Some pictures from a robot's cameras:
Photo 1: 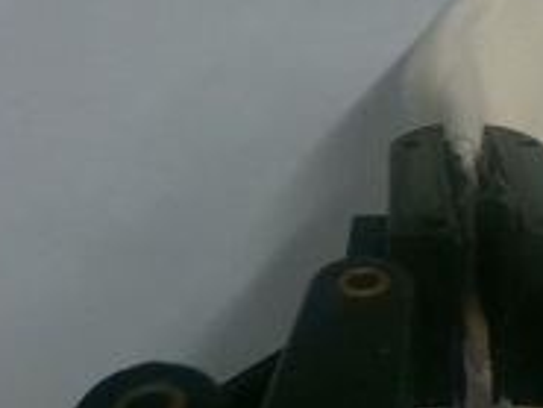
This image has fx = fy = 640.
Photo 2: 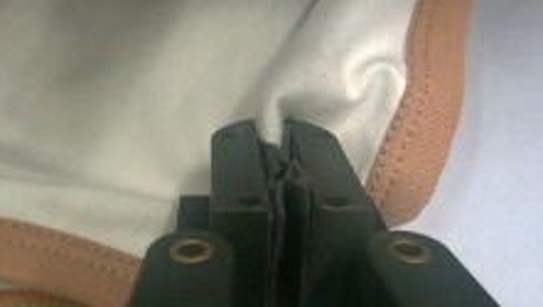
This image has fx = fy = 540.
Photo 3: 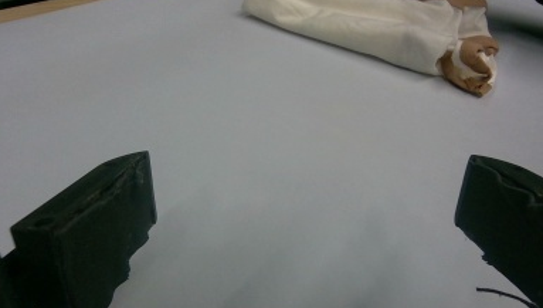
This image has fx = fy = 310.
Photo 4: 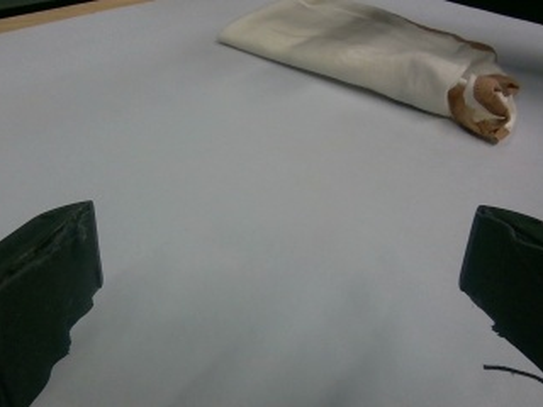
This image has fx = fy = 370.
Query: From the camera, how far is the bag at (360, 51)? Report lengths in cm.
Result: The bag at (360, 51) sits about 29.3 centimetres away.
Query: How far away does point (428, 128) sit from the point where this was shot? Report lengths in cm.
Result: That's 26.2 centimetres.
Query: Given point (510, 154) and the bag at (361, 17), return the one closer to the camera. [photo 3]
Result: point (510, 154)
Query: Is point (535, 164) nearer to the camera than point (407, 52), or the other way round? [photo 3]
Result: Going with point (535, 164).
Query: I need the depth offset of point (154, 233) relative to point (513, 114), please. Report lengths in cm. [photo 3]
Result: Estimated -8.0 centimetres.
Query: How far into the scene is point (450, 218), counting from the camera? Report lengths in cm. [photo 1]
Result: The depth is 8.1 centimetres.
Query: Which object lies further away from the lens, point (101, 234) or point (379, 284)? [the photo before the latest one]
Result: The farther one is point (379, 284).
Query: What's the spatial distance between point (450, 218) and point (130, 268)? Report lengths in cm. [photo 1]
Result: It's about 8.5 centimetres.
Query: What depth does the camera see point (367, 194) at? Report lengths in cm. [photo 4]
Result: It's about 20.4 centimetres away.
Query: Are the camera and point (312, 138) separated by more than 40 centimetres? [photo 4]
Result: no
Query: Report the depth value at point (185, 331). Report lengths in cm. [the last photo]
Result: Point (185, 331) sits about 13.6 centimetres away.
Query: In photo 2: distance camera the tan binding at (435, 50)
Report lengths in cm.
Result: The camera is 11.4 centimetres from the tan binding at (435, 50).
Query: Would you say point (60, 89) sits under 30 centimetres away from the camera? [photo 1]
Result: yes
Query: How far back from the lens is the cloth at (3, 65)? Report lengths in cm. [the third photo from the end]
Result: Its depth is about 13.6 centimetres.
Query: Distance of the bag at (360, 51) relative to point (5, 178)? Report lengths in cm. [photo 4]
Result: 25.8 centimetres or so.
